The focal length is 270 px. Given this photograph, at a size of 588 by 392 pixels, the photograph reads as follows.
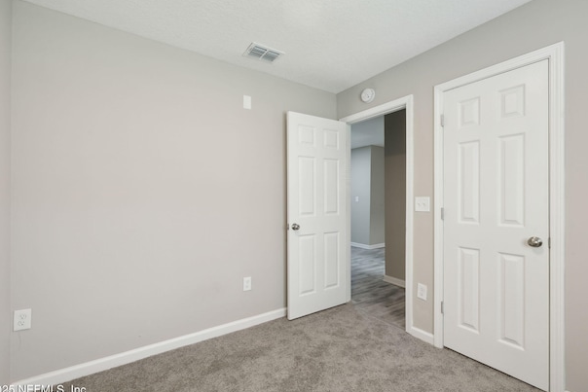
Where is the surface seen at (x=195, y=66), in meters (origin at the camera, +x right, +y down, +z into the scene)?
(-0.84, -1.10, 2.27)

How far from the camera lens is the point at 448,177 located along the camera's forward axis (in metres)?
2.13

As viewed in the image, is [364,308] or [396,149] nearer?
[364,308]

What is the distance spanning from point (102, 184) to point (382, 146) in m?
6.07

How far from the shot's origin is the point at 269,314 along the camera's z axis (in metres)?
2.62

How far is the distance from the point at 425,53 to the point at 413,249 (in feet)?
5.51

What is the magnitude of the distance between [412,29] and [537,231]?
5.31 ft

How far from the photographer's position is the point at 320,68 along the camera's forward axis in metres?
2.59

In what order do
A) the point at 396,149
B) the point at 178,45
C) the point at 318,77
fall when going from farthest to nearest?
the point at 396,149
the point at 318,77
the point at 178,45

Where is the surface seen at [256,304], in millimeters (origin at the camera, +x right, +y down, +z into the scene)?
(-367, 1066, 2560)

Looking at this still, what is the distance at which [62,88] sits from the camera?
1.75 metres

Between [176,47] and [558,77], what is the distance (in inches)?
104

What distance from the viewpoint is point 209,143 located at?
232cm

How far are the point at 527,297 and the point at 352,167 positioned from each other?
17.9 ft

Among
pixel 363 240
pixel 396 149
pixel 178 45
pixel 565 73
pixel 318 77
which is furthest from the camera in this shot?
pixel 363 240

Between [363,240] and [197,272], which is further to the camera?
[363,240]

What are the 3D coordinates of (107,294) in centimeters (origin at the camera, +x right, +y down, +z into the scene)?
(-134, 71, 186)

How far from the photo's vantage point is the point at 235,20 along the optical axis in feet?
6.21

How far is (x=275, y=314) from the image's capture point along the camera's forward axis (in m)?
2.66

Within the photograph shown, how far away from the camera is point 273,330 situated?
242 cm

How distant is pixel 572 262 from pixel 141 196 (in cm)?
283

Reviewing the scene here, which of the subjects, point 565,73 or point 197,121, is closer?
point 565,73

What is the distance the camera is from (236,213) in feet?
8.05
